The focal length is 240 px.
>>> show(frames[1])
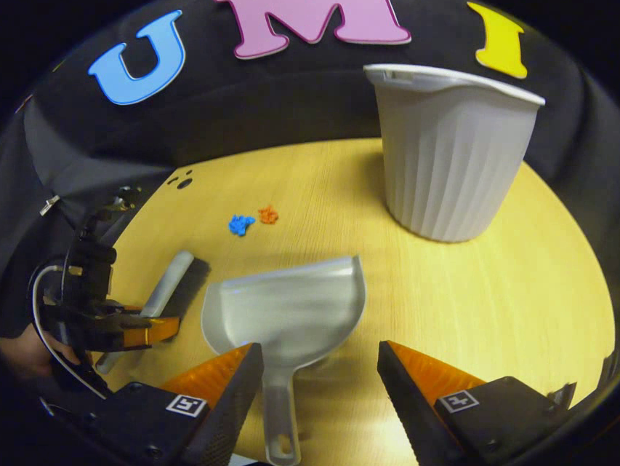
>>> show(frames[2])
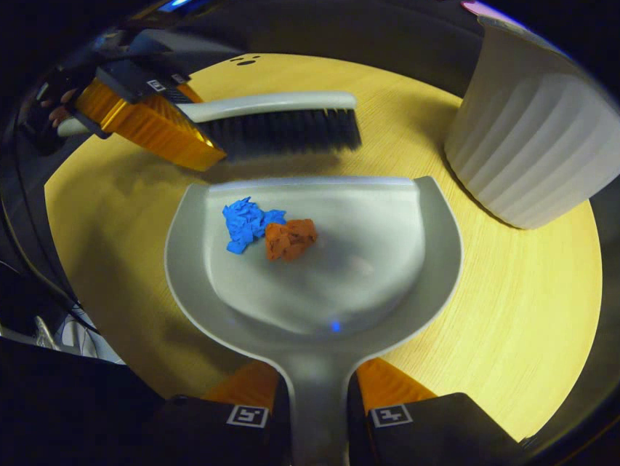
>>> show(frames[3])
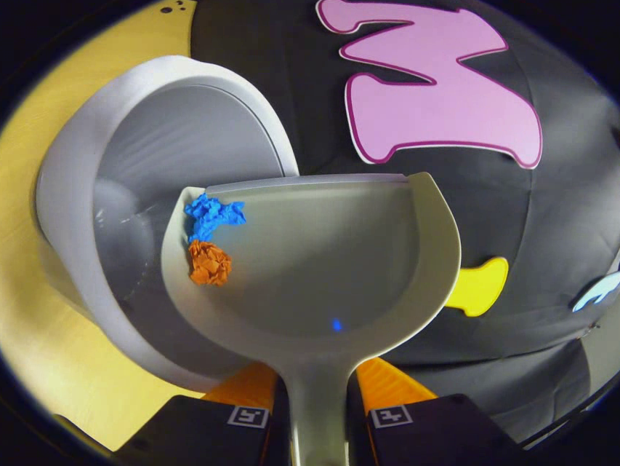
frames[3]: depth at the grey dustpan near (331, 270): 176 millimetres
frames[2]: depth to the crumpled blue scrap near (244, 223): 178 millimetres
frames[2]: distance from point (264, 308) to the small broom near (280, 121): 149 millimetres
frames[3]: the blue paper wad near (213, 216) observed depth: 187 millimetres
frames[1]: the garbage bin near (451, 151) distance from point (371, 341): 247 millimetres
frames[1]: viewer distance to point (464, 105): 142 millimetres
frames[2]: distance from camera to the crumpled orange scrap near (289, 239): 171 millimetres
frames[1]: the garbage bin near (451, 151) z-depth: 192 millimetres
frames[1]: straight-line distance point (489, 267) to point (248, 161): 637 millimetres
